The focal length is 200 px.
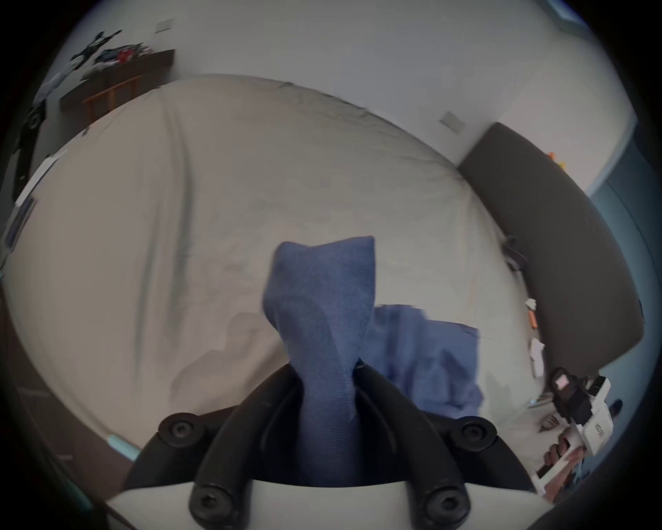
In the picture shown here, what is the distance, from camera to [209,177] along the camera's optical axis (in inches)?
9.99

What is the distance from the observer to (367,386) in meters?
0.070

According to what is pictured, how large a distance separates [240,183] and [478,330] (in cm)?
49.7

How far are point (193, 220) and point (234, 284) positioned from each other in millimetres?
110

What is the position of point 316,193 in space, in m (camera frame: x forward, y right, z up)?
(0.321, -0.025, 0.124)

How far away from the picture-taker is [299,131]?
44.5 cm

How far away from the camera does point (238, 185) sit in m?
0.267

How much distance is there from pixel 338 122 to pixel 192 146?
0.533m

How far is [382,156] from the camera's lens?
0.549 m

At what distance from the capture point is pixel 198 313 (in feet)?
0.537

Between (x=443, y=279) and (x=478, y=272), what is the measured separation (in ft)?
0.596

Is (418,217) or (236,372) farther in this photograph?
(418,217)

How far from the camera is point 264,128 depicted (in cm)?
39.6

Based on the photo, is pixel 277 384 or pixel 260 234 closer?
pixel 277 384

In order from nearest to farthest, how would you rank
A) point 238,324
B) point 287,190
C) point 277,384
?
point 277,384 < point 238,324 < point 287,190

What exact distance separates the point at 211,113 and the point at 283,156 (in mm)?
317

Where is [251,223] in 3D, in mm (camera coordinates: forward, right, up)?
(241, -105, 56)

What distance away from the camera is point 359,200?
0.356 meters

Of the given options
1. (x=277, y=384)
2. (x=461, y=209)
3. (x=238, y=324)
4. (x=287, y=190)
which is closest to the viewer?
(x=277, y=384)

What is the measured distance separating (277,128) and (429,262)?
485 millimetres

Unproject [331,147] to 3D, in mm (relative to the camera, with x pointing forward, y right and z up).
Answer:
(449, 0, 307)

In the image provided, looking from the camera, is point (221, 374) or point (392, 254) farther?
point (392, 254)

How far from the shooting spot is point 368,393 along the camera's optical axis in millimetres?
66
